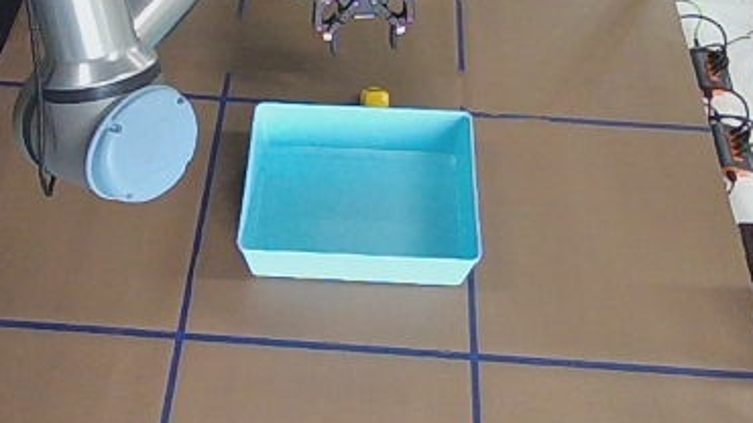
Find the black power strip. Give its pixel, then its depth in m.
(735, 155), 1.276 m
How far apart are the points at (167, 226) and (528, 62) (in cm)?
66.8
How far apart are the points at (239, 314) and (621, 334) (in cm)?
52.5
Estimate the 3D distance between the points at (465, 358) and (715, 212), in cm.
45.9
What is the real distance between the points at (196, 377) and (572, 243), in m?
0.569
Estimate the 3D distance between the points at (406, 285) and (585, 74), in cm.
51.2
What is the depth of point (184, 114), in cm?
73.3
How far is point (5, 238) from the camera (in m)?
1.112
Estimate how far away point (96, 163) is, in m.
0.692
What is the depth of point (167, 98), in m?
0.709
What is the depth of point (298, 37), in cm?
134.0
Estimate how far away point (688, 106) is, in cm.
124.6
